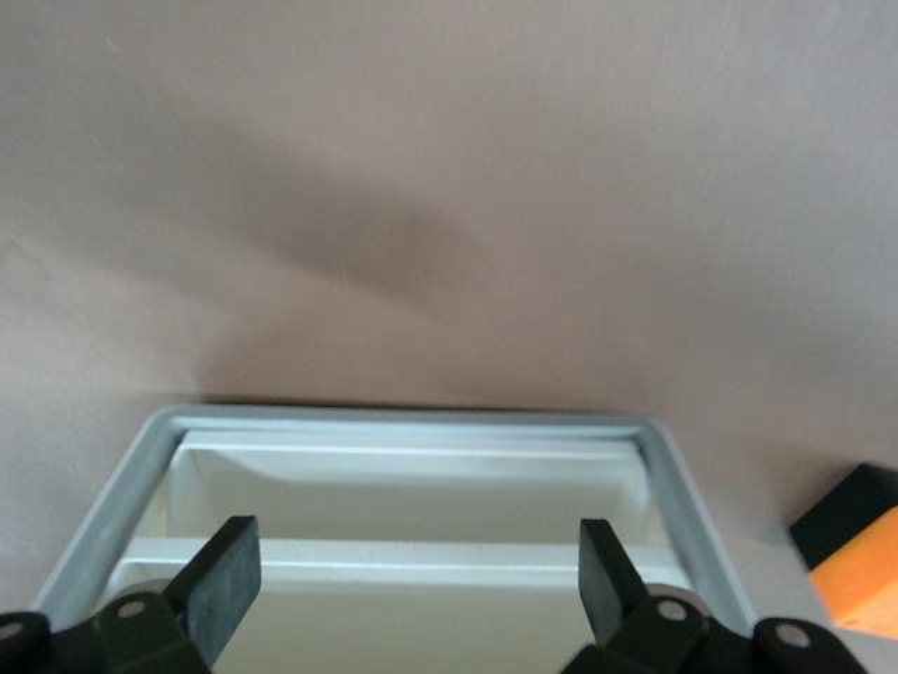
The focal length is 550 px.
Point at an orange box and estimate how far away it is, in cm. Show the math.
Location: (859, 573)
Endpoints: (843, 480), (843, 626)
Apparent span = 626 - 480 = 146 px
Actual span ≈ 8.5 cm
Depth = focal length * actual span / apparent span = 550 * 8.5 / 146 = 32.0 cm
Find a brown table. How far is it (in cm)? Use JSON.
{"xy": [449, 184], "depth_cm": 23.5}
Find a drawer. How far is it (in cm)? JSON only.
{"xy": [407, 420], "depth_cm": 29.9}
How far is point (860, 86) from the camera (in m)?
0.208
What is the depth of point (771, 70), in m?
0.206
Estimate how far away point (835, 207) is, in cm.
23.6
